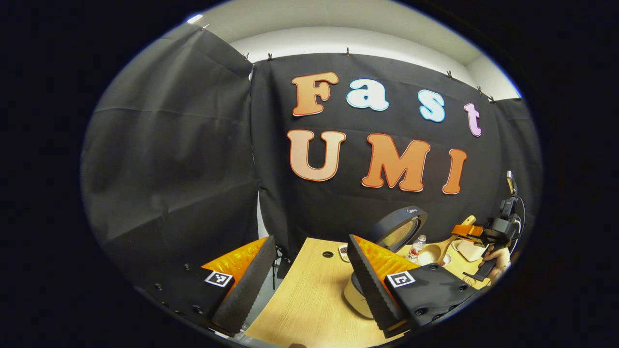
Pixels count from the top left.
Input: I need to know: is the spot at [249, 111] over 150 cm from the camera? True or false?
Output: false
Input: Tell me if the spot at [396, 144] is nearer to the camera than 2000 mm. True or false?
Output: true
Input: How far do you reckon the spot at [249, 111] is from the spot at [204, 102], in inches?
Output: 15.4 in
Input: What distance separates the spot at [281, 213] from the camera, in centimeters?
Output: 107.4 cm
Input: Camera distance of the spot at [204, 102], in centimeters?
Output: 51.4 cm
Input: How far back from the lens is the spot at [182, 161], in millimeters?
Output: 449 mm
